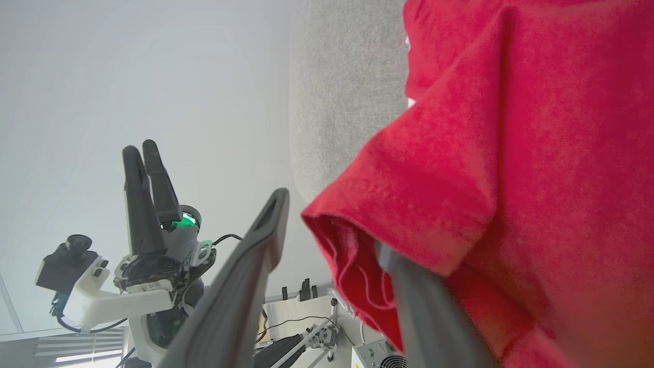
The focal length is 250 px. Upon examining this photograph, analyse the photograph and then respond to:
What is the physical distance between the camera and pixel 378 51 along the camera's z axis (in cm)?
19.0

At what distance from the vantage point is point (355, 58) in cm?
22.5

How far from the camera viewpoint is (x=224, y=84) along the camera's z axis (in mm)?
596

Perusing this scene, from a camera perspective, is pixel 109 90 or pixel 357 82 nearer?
pixel 357 82

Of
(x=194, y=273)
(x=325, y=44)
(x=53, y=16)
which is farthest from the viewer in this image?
(x=53, y=16)

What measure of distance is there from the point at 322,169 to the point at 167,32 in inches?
20.08

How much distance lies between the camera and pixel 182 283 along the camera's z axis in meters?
0.215

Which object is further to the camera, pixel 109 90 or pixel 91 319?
pixel 109 90

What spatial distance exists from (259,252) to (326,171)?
251 mm

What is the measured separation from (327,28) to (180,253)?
282 millimetres

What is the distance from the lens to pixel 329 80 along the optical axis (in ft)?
0.932

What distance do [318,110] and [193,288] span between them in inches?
9.62

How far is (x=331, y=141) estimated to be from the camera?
0.966 ft

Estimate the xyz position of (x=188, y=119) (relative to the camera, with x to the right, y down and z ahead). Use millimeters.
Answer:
(-333, -148, 602)

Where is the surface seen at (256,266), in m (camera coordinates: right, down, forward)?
(-0.021, 0.026, 0.075)

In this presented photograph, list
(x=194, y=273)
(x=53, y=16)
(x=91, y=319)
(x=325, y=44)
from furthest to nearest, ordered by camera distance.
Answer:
(x=53, y=16), (x=325, y=44), (x=194, y=273), (x=91, y=319)

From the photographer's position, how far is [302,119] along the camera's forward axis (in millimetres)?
402

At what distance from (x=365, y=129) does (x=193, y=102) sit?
531 millimetres

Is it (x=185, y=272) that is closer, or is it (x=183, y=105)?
(x=185, y=272)

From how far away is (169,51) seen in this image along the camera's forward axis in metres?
0.554

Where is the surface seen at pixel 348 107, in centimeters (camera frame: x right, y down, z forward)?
(2.2, -7.2, 24.4)

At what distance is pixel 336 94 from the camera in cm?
26.8

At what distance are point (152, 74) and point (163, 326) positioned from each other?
562 mm
